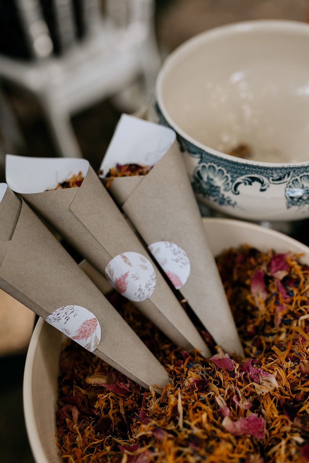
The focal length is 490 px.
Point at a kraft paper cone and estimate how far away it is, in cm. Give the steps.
Position in the image: (171, 220)
Edge pixels: (122, 114), (230, 353)
Apparent span = sqrt((230 - 122)**2 + (353 - 114)**2) = 262 px
True span ~ 19.8 cm
Depth = focal length * true span / apparent span = 490 * 19.8 / 262 = 37.0 cm
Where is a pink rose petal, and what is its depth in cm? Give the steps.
Position in the image: (246, 426)
Edge pixels: (222, 424), (264, 427)
Apparent span = sqrt((264 - 222)**2 + (427 - 424)**2) = 42 px
True span ~ 2.6 cm
Depth = focal length * true span / apparent span = 490 * 2.6 / 42 = 30.3 cm
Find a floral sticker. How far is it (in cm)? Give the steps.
Position in the image: (77, 325)
Edge pixels: (54, 310), (99, 339)
Apparent span = sqrt((99 - 54)**2 + (339 - 310)**2) = 54 px
True span ~ 3.6 cm
Depth = focal length * true span / apparent span = 490 * 3.6 / 54 = 32.7 cm
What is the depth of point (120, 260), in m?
0.35
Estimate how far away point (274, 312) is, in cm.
37.8
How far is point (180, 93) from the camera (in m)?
0.46
